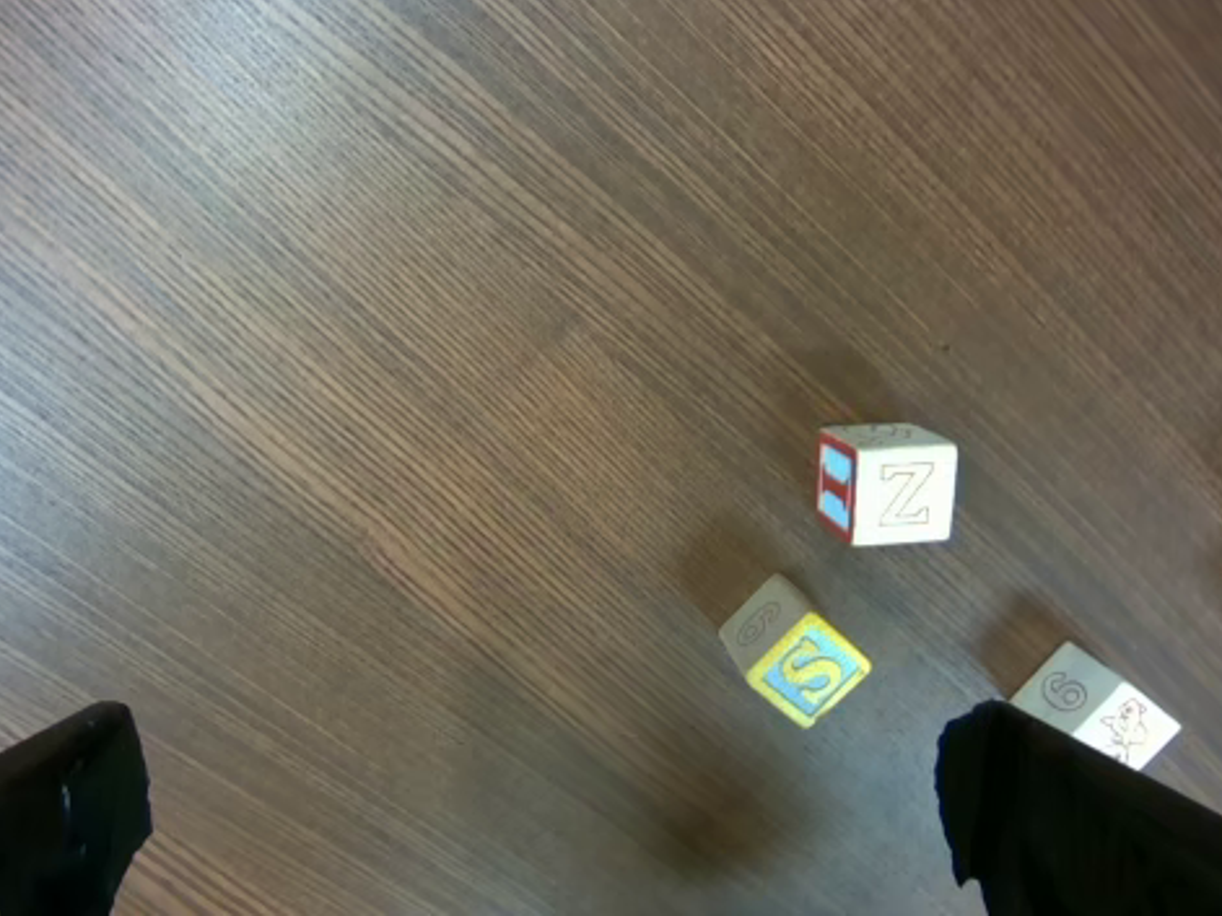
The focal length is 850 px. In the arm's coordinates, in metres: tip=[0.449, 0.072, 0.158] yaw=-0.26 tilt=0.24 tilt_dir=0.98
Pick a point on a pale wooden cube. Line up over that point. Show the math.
Pale wooden cube: at (1078, 696)
Spot straight below the gripper: (512, 436)
Offset right in the picture ≈ 0.185 m
Offset up in the picture ≈ -0.085 m
Picture right, in the arm's axes = (cos(yaw), sin(yaw)) = (cos(-0.26), sin(-0.26)) = (0.966, -0.257)
Picture up, in the arm's axes = (-sin(yaw), cos(yaw)) = (0.257, 0.966)
Move = offset right × picture right + offset up × picture up = 0.185 × (0.966, -0.257) + (-0.085) × (0.257, 0.966) = (0.157, -0.130) m
Target = tip + move = (0.449, 0.072) + (0.157, -0.130) = (0.606, -0.058) m
Length of the move = √(0.157² + (-0.130)²) = 0.204 m
Lined up before moving (within 0.02 m)? 0.204 ≥ 0.02, so no
